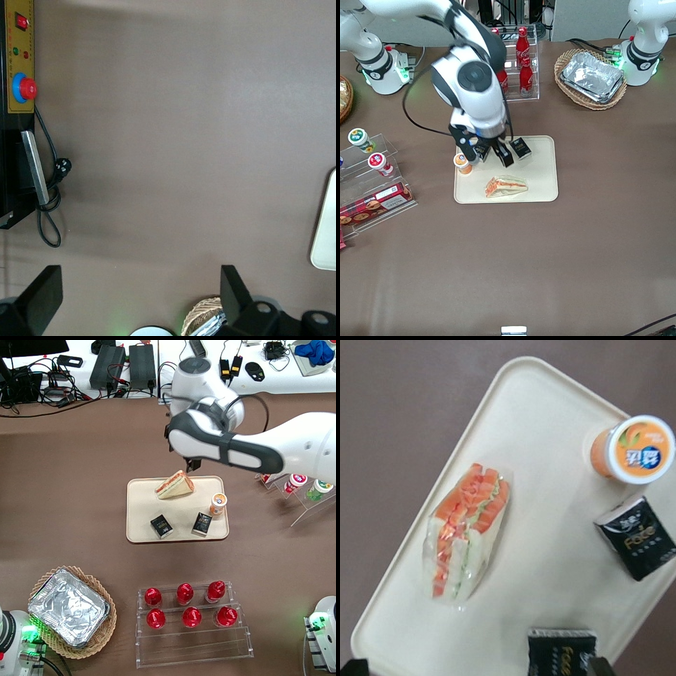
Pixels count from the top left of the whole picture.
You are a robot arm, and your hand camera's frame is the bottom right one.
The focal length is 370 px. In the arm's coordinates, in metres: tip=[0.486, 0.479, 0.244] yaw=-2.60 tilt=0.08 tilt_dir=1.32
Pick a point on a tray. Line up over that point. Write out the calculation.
Tray: pixel (525, 596)
Where the gripper would land: (509, 541)
Error right in the image ≈ 0.016 m
Error up in the image ≈ -0.061 m
Image right, in the arm's axes = (cos(yaw), sin(yaw)) = (cos(-2.60), sin(-2.60)) = (-0.857, -0.516)
Image up, in the arm's axes = (-sin(yaw), cos(yaw)) = (0.516, -0.857)
Move = error right × image right + error up × image up = 0.016 × (-0.857, -0.516) + (-0.061) × (0.516, -0.857) = (-0.045, 0.044) m
Goal = tip + move = (0.486, 0.479) + (-0.045, 0.044) = (0.441, 0.523) m
Length of the move = √((-0.045)² + 0.044²) = 0.063 m
Lined up already (within 0.02 m)? 0.063 ≥ 0.02, so no
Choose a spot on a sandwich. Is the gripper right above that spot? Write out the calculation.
Sandwich: pixel (466, 535)
Where the gripper would land: (509, 541)
Error right in the image ≈ -0.029 m
Error up in the image ≈ 0.028 m
Image right, in the arm's axes = (cos(yaw), sin(yaw)) = (cos(-2.60), sin(-2.60)) = (-0.857, -0.516)
Image up, in the arm's axes = (-sin(yaw), cos(yaw)) = (0.516, -0.857)
Move = error right × image right + error up × image up = -0.029 × (-0.857, -0.516) + 0.028 × (0.516, -0.857) = (0.039, -0.009) m
Goal = tip + move = (0.486, 0.479) + (0.039, -0.009) = (0.525, 0.470) m
Length of the move = √(0.039² + (-0.009)²) = 0.040 m
Lined up (within 0.02 m)? 0.040 ≥ 0.02, so no
